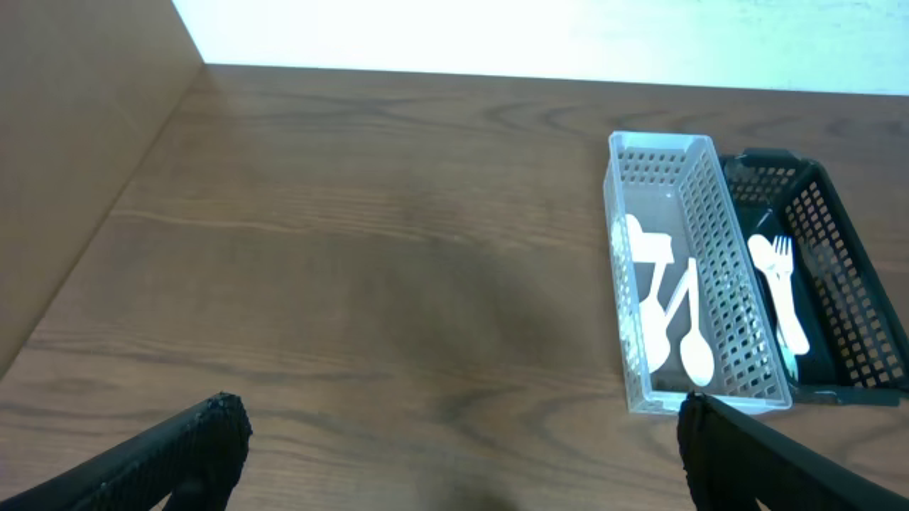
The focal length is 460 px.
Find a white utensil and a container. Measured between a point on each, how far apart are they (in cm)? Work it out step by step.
White utensil: pixel (784, 310), depth ≈ 52.8 cm
Container: pixel (787, 203), depth ≈ 58.5 cm
Gap across the image ≈ 13.7 cm
Depth gap = 58.5 - 52.8 = 5.7 cm
Distance = √(gap across the image² + depth gap²) = √(13.7² + 5.7²) = 14.8 cm
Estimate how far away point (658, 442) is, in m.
0.469
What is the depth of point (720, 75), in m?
0.742
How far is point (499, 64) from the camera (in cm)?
76.6
